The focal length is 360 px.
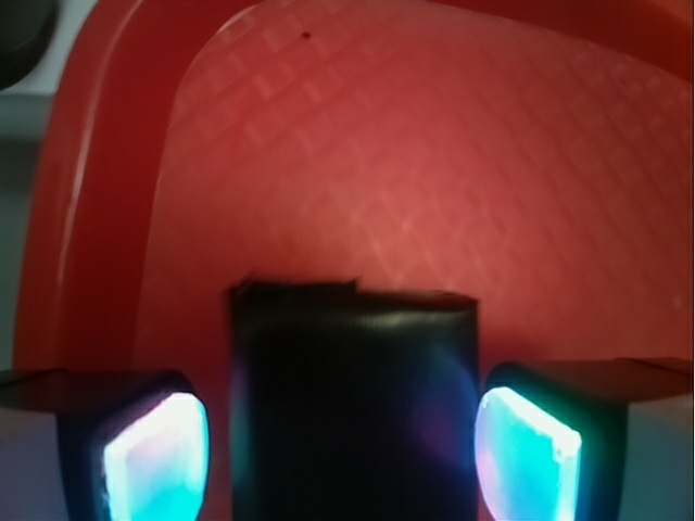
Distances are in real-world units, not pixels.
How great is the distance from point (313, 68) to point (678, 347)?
0.12 metres

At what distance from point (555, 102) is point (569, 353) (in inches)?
2.41

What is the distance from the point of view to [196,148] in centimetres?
8.2

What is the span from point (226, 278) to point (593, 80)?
0.340 ft

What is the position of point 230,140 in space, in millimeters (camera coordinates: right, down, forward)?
(-23, -29, 82)

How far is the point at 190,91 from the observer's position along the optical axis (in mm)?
82

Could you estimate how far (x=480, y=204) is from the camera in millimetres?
83

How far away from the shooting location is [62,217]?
65 millimetres

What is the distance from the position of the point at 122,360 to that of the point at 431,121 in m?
0.09

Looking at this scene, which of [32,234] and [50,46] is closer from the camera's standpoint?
[32,234]

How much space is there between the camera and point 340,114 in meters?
0.08

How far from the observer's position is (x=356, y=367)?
0.07 m

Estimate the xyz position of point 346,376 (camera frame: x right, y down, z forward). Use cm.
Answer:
(0.3, 2.3, 7.4)

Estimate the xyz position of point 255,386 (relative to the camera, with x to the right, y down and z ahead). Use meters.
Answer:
(-0.016, 0.025, 0.075)

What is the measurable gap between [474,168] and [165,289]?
3.02 inches

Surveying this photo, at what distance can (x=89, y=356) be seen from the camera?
0.07 meters

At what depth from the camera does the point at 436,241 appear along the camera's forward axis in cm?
8.2

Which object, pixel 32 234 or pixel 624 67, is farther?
pixel 624 67

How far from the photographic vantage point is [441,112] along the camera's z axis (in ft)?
0.27

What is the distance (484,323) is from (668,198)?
0.06 m
